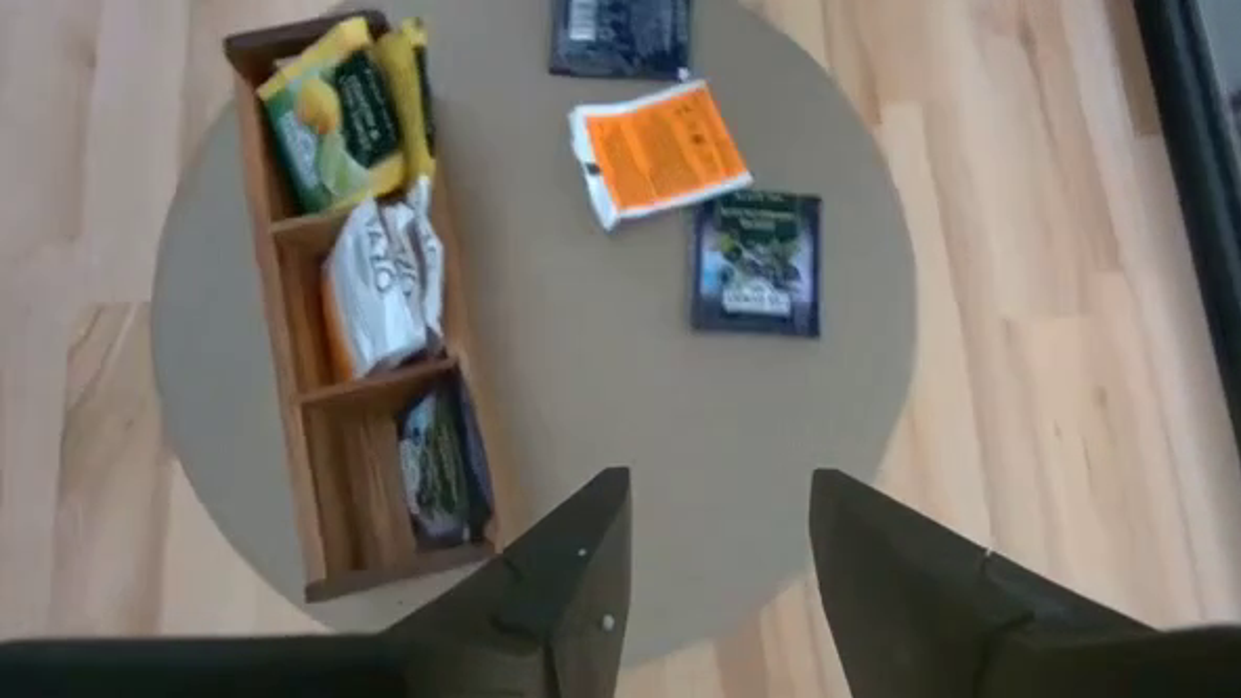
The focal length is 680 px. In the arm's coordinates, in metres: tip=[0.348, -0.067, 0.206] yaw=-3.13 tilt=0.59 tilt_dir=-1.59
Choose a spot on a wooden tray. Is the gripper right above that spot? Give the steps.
Wooden tray: pixel (338, 416)
Where the gripper would land: (677, 524)
Error right in the picture ~ -0.151 m
Error up in the picture ~ 0.046 m
Picture right, in the arm's axes = (cos(yaw), sin(yaw)) = (cos(-3.13), sin(-3.13)) = (-1.000, -0.012)
Picture up, in the arm's axes = (-sin(yaw), cos(yaw)) = (0.012, -1.000)
Move = error right * picture right + error up * picture up = -0.151 * (-1.000, -0.012) + 0.046 * (0.012, -1.000) = (0.152, -0.044) m
Target = tip + move = (0.348, -0.067) + (0.152, -0.044) = (0.500, -0.111) m
Distance to move = sqrt(0.152**2 + (-0.044)**2) = 0.158 m
Lined up (within 0.02 m)? 0.158 >= 0.02, so no
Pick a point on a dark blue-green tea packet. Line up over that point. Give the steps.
Dark blue-green tea packet: pixel (617, 38)
Where the gripper would land: (677, 524)
Error right in the picture ~ -0.033 m
Error up in the picture ~ 0.254 m
Picture right, in the arm's axes = (cos(yaw), sin(yaw)) = (cos(-3.13), sin(-3.13)) = (-1.000, -0.012)
Picture up, in the arm's axes = (-sin(yaw), cos(yaw)) = (0.012, -1.000)
Move = error right * picture right + error up * picture up = -0.033 * (-1.000, -0.012) + 0.254 * (0.012, -1.000) = (0.036, -0.254) m
Target = tip + move = (0.348, -0.067) + (0.036, -0.254) = (0.384, -0.321) m
Distance to move = sqrt(0.036**2 + (-0.254)**2) = 0.257 m
Lined up already (within 0.02 m)? 0.257 >= 0.02, so no
